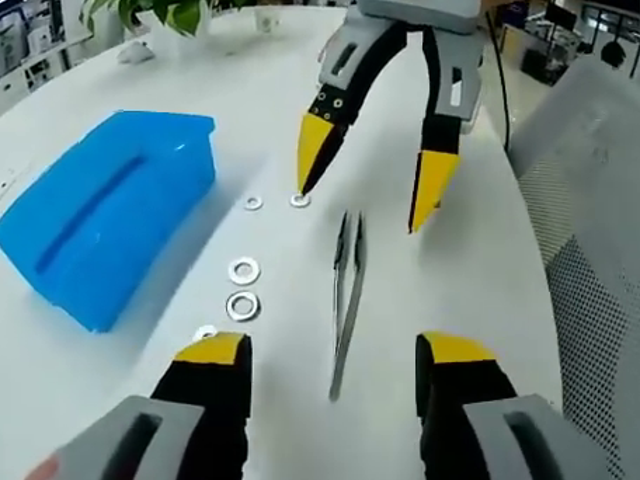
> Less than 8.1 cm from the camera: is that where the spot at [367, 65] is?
no
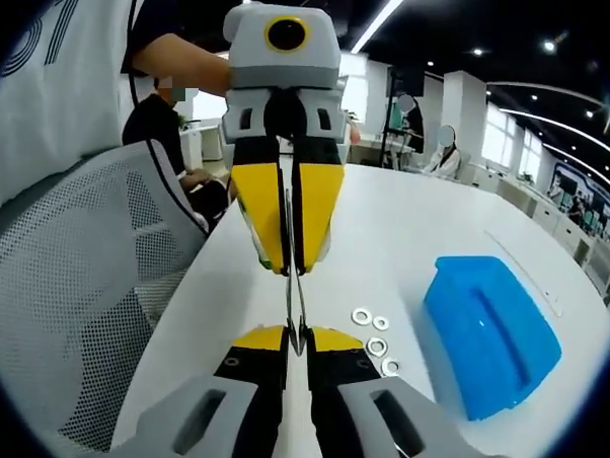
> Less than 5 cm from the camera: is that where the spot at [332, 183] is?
no
